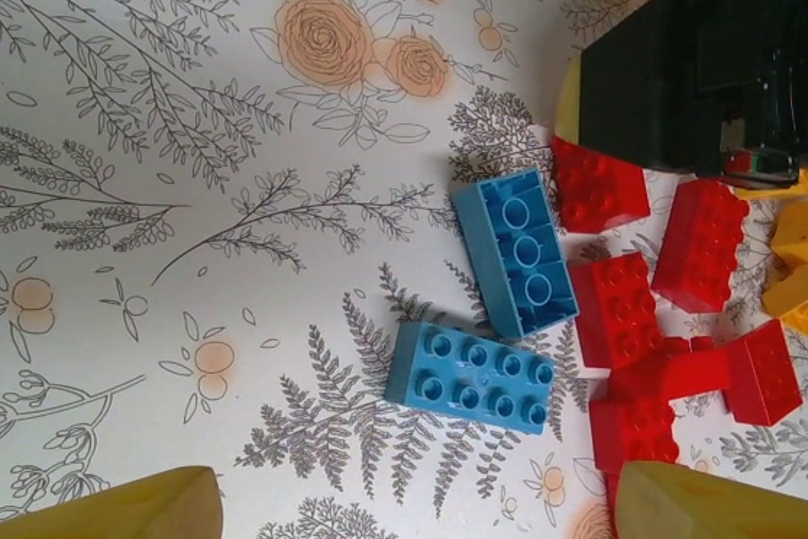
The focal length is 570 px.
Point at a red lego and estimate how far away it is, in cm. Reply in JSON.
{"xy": [698, 262], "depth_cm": 27.7}
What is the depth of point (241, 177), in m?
0.203
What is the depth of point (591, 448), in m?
0.262
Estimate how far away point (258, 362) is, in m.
0.200
